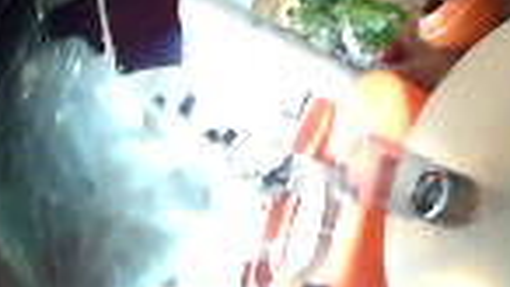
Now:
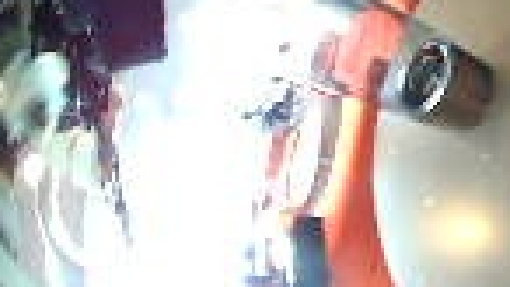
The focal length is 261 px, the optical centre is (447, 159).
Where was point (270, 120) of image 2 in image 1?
[268, 183]
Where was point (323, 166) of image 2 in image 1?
[324, 235]
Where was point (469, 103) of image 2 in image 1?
[462, 211]
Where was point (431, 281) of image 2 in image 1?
out of view
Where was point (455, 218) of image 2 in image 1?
out of view
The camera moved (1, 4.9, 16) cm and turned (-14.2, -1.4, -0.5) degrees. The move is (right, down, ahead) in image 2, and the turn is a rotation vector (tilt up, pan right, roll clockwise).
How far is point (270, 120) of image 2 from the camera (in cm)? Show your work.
In image 1: (268, 183)
Lens distortion: too large to triangulate
Estimated depth: about 457.2 cm
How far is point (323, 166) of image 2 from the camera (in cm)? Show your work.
In image 1: (324, 235)
Lens distortion: too large to triangulate
Estimated depth: about 201.0 cm
